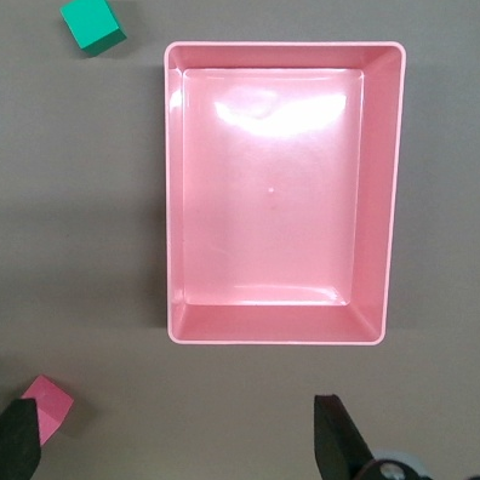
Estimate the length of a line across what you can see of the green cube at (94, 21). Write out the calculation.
True size ≈ 4.9 cm
Endpoints: (73, 34), (112, 11)
Size in pixels = √((112 − 73)² + (34 − 11)²) = 45 px
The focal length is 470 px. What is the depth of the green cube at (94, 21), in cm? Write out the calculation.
Distance = focal length × true size ÷ size in pixels = 470 × 4.9 ÷ 45 = 51.2 cm
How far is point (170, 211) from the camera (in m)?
0.511
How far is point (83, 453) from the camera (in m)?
0.671
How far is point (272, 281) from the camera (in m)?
0.613
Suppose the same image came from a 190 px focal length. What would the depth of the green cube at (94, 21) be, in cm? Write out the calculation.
Distance = focal length × true size ÷ size in pixels = 190 × 4.9 ÷ 45 = 20.7 cm
